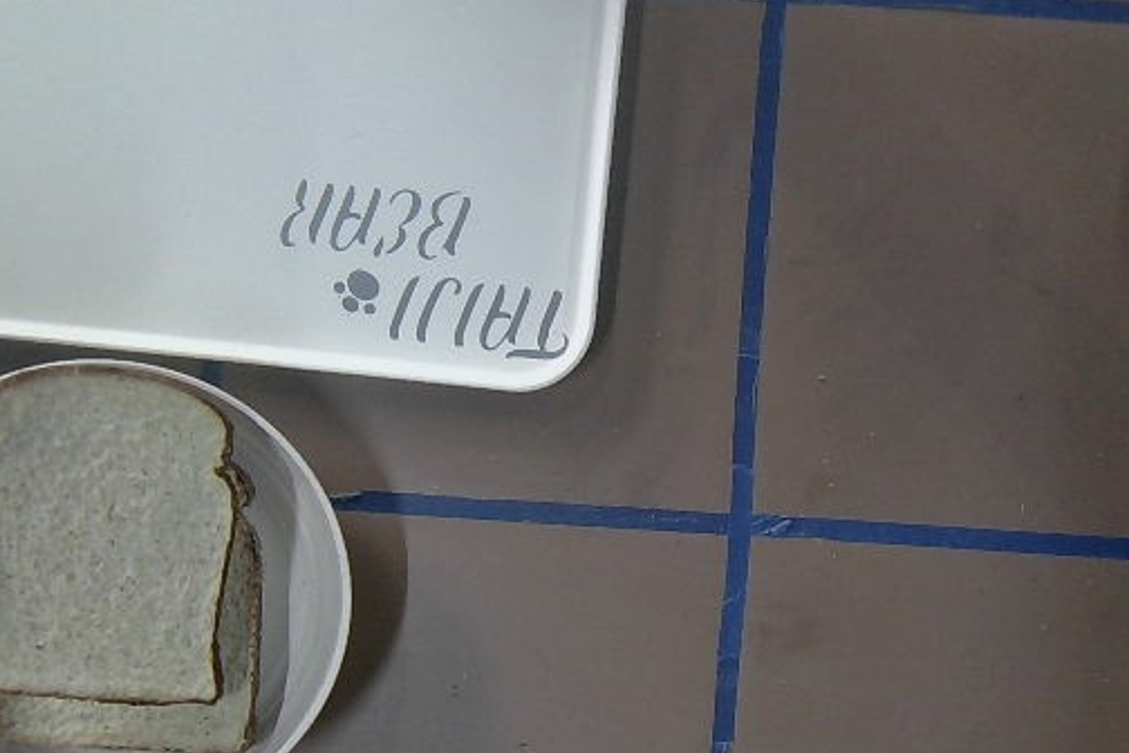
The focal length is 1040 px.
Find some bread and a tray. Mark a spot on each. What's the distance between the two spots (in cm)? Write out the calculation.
Bread: pixel (101, 489), depth ~ 43.0 cm
Tray: pixel (305, 175), depth ~ 46.4 cm
Difference across the image ~ 15.9 cm
Depth difference = 46.4 - 43.0 = 3.4 cm
Total distance = sqrt(difference across the image**2 + depth difference**2) = sqrt(15.9**2 + 3.4**2) = 16.3 cm
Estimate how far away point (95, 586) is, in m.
0.43
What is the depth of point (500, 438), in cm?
47.2
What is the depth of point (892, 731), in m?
0.48
